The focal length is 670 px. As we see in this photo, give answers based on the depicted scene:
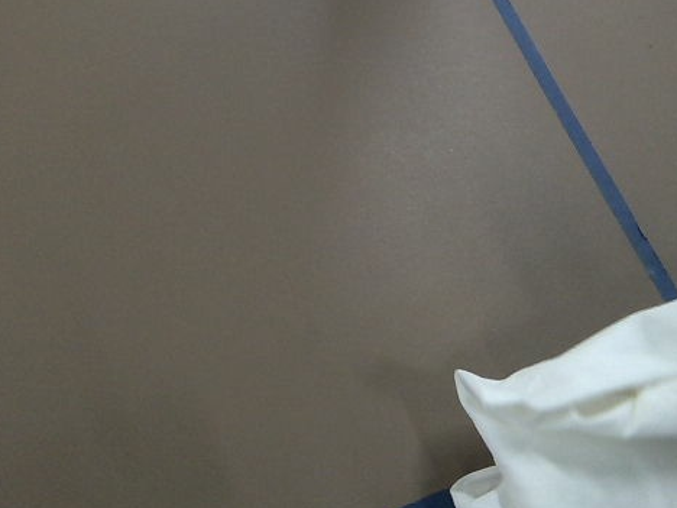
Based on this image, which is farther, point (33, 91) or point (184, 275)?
point (33, 91)

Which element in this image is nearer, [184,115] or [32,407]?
[32,407]

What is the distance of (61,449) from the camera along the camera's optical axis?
11.10 inches

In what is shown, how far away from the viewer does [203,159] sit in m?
0.338

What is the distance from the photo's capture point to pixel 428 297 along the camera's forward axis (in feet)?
1.050

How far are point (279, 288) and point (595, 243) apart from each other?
0.526 feet

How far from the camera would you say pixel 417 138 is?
1.159 ft

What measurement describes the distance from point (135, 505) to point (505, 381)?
166 millimetres

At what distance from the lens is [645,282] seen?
1.086ft

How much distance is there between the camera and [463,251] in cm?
33.1

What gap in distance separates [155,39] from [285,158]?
0.100 m

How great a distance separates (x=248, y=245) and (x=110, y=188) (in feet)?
0.237

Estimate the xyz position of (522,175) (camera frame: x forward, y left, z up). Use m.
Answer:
(0.350, -0.097, 0.041)

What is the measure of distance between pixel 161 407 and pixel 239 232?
8.8 centimetres

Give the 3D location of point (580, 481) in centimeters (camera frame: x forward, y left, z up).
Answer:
(28.7, -10.5, -9.8)

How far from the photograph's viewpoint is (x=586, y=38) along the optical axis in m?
0.388

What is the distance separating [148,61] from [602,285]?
0.261 meters

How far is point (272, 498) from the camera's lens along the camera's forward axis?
0.281 meters

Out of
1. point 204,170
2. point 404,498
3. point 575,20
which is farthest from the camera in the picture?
point 575,20

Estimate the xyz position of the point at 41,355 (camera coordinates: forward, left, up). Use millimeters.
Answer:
(296, 129, -44)

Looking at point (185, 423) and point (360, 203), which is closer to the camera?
point (185, 423)

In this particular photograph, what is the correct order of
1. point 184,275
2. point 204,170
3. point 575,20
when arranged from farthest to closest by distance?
point 575,20 → point 204,170 → point 184,275

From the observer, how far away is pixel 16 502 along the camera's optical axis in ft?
0.897
